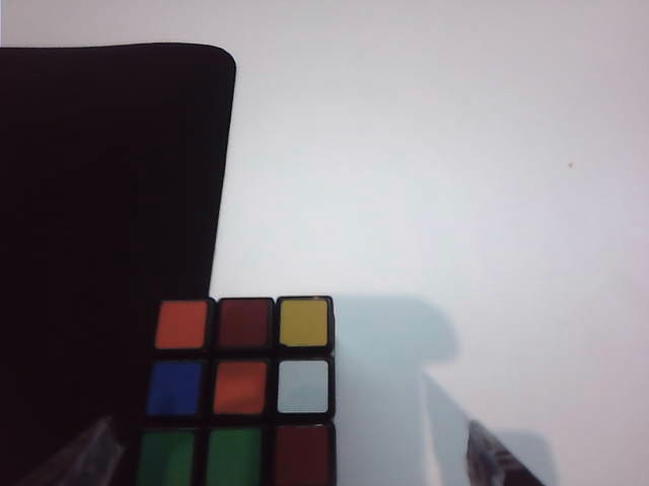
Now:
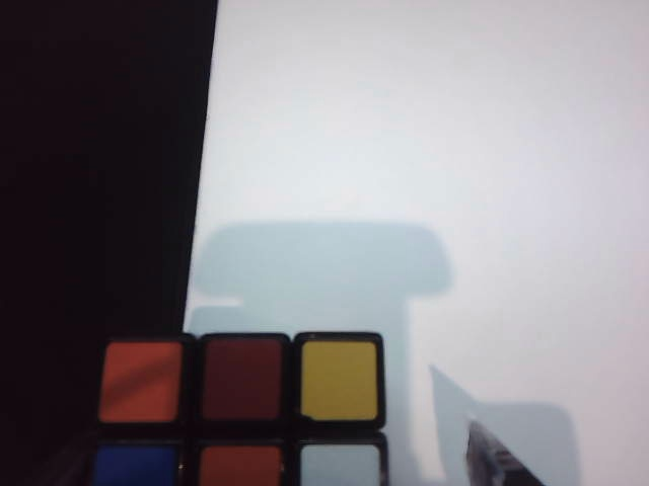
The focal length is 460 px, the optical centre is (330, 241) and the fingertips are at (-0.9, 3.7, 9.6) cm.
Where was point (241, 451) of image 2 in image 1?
[242, 365]
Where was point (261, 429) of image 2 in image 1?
[255, 352]
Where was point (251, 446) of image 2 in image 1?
[249, 362]
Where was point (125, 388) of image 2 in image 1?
[172, 329]
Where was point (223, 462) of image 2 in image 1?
[231, 371]
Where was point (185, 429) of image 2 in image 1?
[208, 353]
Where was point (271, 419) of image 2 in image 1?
[261, 345]
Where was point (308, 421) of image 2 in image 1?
[284, 347]
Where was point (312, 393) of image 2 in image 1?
[287, 329]
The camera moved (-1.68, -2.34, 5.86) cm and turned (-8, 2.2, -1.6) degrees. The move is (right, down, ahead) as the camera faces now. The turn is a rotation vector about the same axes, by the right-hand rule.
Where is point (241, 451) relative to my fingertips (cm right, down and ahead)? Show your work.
Match in image 1: (242, 365)
Lens distortion: small
With the camera's turn undone = (242, 365) rotated by (8, -2.2, 1.6) degrees = (224, 296)
Disparity in y = 296 − 451 = -155 px
Pixels from centre = 296 − 241 = 55 px
Depth = (focal length × move down − pixels from centre × move ahead) / disparity = (460 × (-2.34) − 55 × 5.86) / (-155) = (-1076.4 − 322.3) / (-155) = -1398.7 / (-155) = 9.0 cm
Right of the camera = (x − centre x) × depth / focal length = (241 − 330) × 9.0 / 460 = -1.7 cm
Down from the camera = (y − centre y) × depth / focal length = (451 − 241) × 9.0 / 460 = 4.1 cm
Offset = (right, down, depth) − fingertips = (-1.7, 4.1, 9.0) − (-0.9, 3.7, 9.6) = (-0.8, 0.4, -0.6) cm
Would the fingertips close on that exact spot? yes
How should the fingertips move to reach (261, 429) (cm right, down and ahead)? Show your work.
Match in image 1: (255, 352)
Lens distortion: small
With the camera's turn undone = (255, 352) rotated by (8, -2.2, 1.6) degrees = (237, 284)
Disparity in y = 284 − 429 = -145 px
Pixels from centre = 284 − 241 = 43 px
Depth = (focal length × move down − pixels from centre × move ahead) / disparity = (460 × (-2.34) − 43 × 5.86) / (-145) = (-1076.4 − 251.98) / (-145) = -1328.38 / (-145) = 9.2 cm
Right of the camera = (x − centre x) × depth / focal length = (261 − 330) × 9.2 / 460 = -1.4 cm
Down from the camera = (y − centre y) × depth / focal length = (429 − 241) × 9.2 / 460 = 3.8 cm
Offset = (right, down, depth) − fingertips = (-1.4, 3.8, 9.2) − (-0.9, 3.7, 9.6) = (-0.5, 0.1, -0.4) cm
Would the fingertips close on that exact spot? yes
